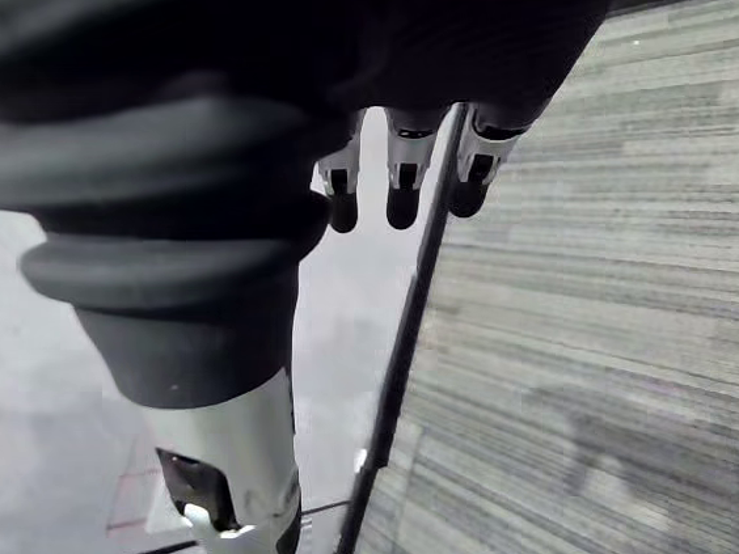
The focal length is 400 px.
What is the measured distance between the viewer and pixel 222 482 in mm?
64

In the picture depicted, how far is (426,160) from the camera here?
15.2 cm

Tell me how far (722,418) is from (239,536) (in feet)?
2.07

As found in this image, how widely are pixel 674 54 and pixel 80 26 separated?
2.782ft

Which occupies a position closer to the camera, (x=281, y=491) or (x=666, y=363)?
(x=281, y=491)

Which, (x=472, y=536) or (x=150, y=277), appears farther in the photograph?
(x=472, y=536)

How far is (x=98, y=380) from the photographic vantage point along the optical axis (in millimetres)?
346

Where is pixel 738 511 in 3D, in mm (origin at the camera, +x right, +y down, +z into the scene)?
(428, 272, 458)

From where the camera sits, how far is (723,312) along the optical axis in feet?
1.72

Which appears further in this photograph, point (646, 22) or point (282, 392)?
point (646, 22)

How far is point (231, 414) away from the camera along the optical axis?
0.06m

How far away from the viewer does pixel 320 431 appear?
58.4cm

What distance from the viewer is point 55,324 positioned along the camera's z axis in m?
0.32

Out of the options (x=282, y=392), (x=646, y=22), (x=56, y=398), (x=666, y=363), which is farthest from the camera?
(x=646, y=22)

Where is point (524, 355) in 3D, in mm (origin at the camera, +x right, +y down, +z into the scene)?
(249, 127, 647)

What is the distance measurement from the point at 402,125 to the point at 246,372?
3.75 inches

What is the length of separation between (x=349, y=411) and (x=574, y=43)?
0.63 meters

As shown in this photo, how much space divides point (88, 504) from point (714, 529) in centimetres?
68.7

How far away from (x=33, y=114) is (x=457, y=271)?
74.7 centimetres

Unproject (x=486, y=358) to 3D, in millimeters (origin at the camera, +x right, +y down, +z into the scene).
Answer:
(200, 139, 681)

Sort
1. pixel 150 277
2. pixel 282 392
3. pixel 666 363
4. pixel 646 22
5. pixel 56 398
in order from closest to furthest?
1. pixel 150 277
2. pixel 282 392
3. pixel 56 398
4. pixel 666 363
5. pixel 646 22

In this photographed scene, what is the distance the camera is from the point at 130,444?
368 mm

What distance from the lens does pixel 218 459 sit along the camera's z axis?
62mm
